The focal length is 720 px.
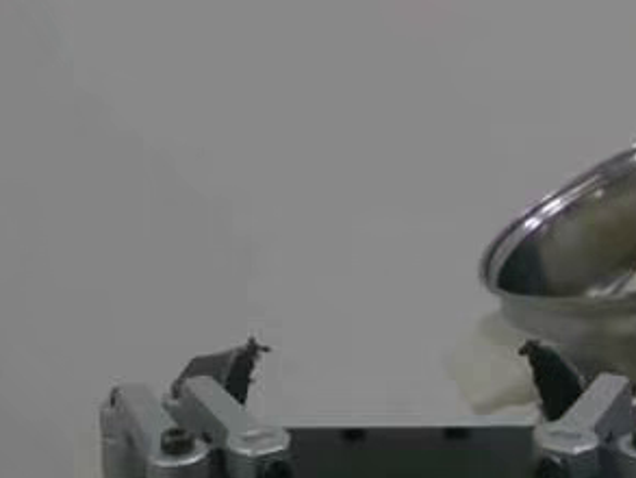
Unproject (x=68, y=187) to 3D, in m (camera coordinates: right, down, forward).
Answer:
(-0.204, -0.043, 0.596)

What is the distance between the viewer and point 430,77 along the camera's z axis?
1.920ft

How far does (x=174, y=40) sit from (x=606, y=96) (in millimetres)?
367

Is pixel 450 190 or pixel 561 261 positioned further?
pixel 450 190

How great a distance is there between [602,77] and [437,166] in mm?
161

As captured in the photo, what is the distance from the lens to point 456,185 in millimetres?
601

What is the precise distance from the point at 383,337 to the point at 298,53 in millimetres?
251

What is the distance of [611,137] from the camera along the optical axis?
0.60m

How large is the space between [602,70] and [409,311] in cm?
26.4

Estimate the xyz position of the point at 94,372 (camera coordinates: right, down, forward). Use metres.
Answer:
(-0.188, 0.112, 0.622)

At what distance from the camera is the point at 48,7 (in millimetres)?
572

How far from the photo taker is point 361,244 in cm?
60.8

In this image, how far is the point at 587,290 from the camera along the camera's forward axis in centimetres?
42.5

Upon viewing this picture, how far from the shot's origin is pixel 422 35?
58.0 centimetres

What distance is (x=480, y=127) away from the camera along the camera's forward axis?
0.59 meters

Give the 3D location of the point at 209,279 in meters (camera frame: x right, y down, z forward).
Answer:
(-0.090, 0.033, 0.610)

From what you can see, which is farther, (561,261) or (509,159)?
(509,159)

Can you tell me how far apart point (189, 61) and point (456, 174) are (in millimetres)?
241

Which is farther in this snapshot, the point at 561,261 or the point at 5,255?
the point at 5,255

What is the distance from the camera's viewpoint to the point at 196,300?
613mm
